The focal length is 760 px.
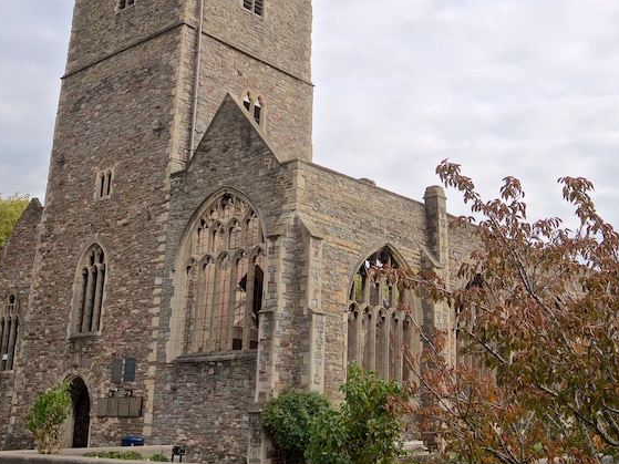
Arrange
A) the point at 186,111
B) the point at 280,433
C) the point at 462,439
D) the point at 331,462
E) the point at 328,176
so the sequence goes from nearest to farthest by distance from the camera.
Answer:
the point at 462,439, the point at 331,462, the point at 280,433, the point at 328,176, the point at 186,111

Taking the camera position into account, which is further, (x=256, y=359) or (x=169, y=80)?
(x=169, y=80)

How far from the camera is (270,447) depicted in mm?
15043

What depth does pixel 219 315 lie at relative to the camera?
18.0m

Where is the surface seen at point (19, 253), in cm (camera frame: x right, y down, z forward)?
(-917, 67, 2498)

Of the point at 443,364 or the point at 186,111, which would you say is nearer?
the point at 443,364

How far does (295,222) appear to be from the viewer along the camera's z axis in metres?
16.4

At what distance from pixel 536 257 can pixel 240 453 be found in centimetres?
1041

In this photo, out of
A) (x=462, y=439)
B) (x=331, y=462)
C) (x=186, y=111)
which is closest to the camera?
(x=462, y=439)

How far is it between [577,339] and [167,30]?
1757cm

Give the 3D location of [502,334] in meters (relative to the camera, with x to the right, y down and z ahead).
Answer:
(1.73, 0.93, 6.71)

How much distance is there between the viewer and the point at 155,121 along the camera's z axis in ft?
69.5

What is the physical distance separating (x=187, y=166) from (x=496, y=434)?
13992mm

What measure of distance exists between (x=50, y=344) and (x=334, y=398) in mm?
9940

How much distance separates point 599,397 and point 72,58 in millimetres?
22716

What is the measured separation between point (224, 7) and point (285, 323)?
1139cm

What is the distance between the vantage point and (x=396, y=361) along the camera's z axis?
1824 centimetres

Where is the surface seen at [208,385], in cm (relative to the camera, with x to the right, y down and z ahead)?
(-221, 341, 1707)

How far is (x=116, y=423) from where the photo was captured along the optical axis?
18837 mm

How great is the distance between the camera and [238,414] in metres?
16.2

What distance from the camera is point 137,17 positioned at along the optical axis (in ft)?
76.6

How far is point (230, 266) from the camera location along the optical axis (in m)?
17.8
